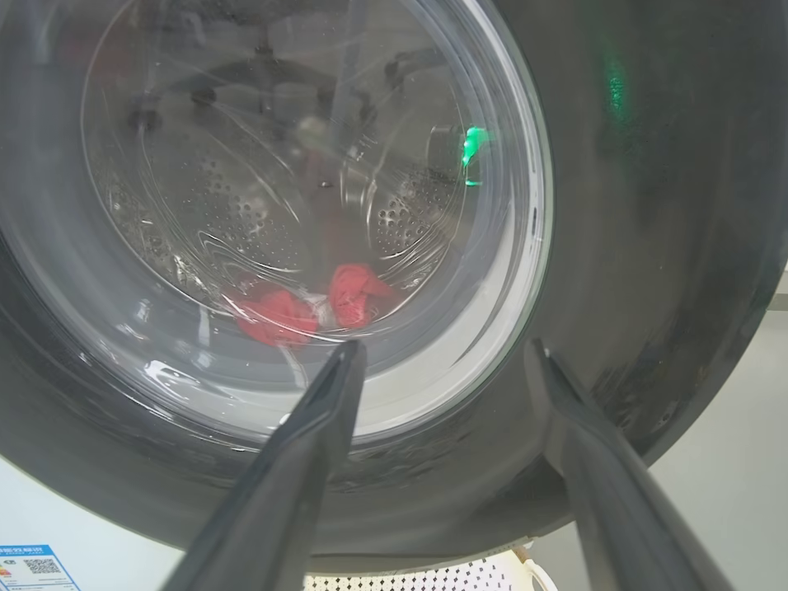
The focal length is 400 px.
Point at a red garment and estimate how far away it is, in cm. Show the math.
Position in the image: (277, 313)
Opposite edges: (235, 317), (315, 317)
Apparent size = 315 - 235 = 80 px
Actual size ≈ 7.0 cm
Distance = focal length · actual size / apparent size = 400 · 7.0 / 80 = 35.0 cm
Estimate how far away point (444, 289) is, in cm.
33.9
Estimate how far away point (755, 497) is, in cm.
71.5
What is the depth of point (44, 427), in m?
0.25
